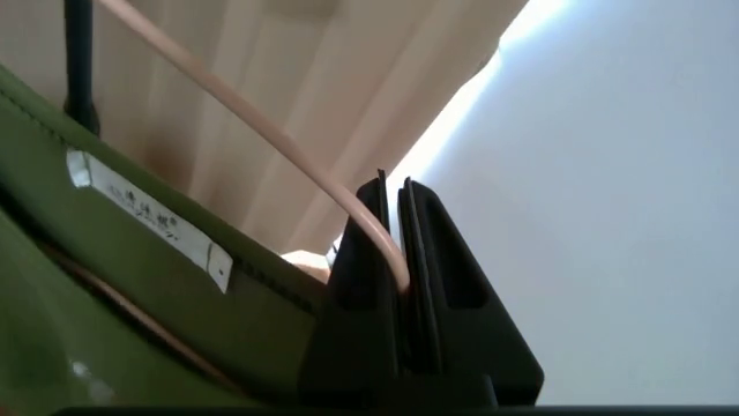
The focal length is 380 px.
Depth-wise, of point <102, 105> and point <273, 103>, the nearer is point <102, 105>.
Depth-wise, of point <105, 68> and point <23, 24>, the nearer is point <23, 24>.
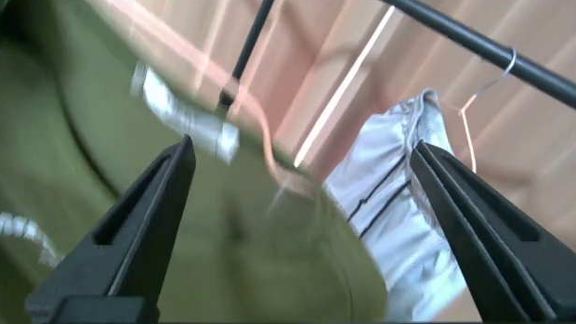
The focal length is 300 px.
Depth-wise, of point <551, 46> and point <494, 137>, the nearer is point <551, 46>.
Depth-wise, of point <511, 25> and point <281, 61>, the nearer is point <511, 25>.
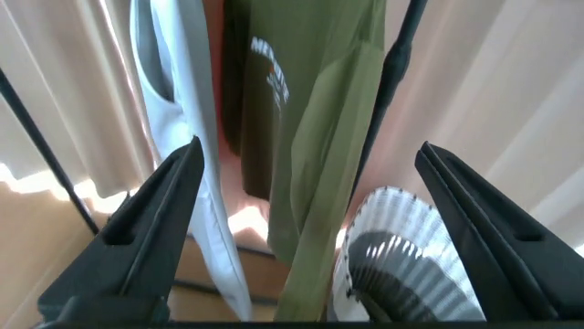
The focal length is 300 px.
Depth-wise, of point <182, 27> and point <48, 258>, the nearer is point <182, 27>.
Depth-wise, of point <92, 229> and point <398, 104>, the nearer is point <398, 104>.
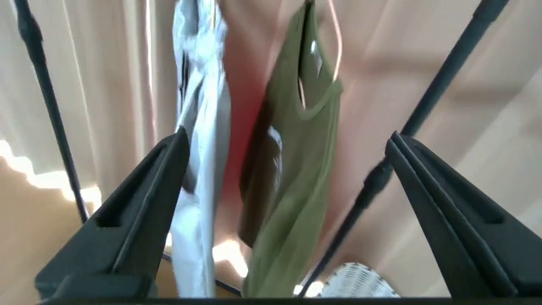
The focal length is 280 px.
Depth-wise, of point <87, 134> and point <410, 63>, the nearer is point <410, 63>.
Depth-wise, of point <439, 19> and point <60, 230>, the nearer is point <439, 19>.
